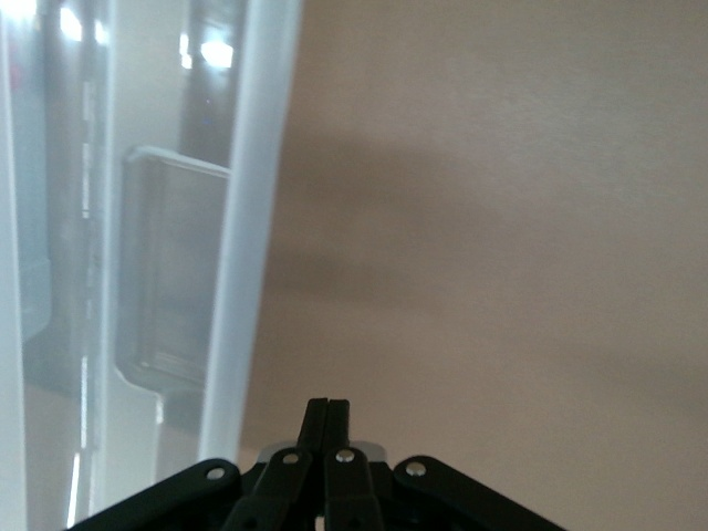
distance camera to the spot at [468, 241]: 29.8 cm.
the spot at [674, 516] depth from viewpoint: 32.4 cm.
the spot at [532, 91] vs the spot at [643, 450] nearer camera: The spot at [532, 91].
